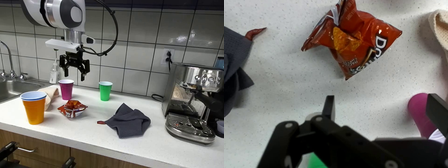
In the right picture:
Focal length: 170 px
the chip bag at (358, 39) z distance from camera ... 23.6 centimetres
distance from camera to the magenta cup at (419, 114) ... 31.7 centimetres
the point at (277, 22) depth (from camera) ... 29.8 centimetres
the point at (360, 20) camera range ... 23.2 centimetres
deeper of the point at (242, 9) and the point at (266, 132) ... the point at (266, 132)
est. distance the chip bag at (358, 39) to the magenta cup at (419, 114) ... 19.4 centimetres
